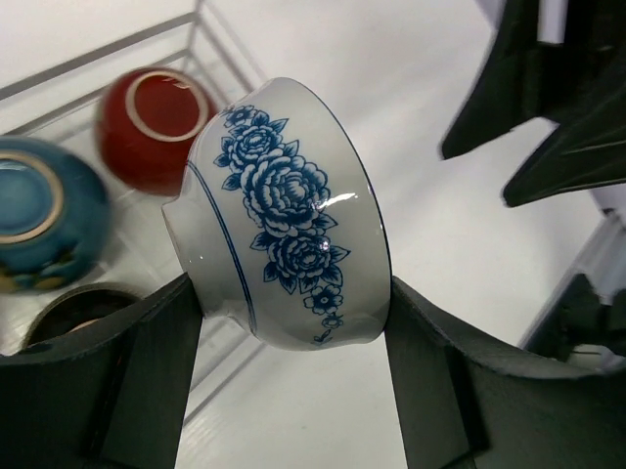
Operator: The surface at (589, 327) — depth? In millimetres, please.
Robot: ~567 mm
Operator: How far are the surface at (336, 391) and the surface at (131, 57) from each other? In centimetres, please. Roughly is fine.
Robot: ~43 cm
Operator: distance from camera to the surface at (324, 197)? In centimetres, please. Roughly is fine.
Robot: ~12 cm
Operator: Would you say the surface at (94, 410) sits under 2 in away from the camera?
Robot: no
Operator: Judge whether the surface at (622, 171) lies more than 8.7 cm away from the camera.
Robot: yes
